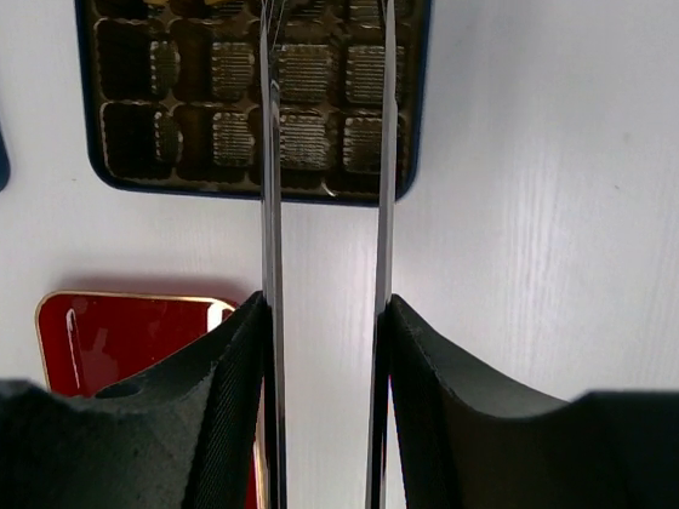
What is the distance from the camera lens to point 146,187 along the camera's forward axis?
0.865ft

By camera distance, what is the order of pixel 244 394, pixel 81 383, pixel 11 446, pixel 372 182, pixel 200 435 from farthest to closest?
1. pixel 81 383
2. pixel 372 182
3. pixel 244 394
4. pixel 200 435
5. pixel 11 446

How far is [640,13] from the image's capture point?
9.98 inches

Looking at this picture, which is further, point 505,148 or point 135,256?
point 135,256

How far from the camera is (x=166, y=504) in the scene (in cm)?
6.2

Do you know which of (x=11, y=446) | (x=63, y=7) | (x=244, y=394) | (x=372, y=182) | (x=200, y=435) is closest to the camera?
(x=11, y=446)

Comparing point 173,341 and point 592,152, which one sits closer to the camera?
point 592,152

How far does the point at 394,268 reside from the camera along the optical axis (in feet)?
1.02

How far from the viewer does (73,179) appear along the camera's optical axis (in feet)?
1.08

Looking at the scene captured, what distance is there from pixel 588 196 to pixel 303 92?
0.595 feet

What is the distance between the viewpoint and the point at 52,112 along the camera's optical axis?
1.043 feet

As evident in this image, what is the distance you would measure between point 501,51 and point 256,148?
15.5cm

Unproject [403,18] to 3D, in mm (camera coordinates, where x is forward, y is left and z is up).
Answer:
(239, -32, 120)

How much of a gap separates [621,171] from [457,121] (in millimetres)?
99

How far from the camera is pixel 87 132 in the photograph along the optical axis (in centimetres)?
25.9

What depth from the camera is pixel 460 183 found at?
0.29 m

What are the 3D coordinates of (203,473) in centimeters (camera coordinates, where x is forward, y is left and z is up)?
(7.0, 2.0, -3.2)

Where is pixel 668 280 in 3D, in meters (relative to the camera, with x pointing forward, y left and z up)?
(0.288, -0.200, -0.016)

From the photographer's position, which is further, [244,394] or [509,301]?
[509,301]

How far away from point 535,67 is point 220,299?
246mm

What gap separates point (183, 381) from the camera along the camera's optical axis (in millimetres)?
80

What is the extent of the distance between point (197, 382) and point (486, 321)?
0.26 metres

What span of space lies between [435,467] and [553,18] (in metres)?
0.27
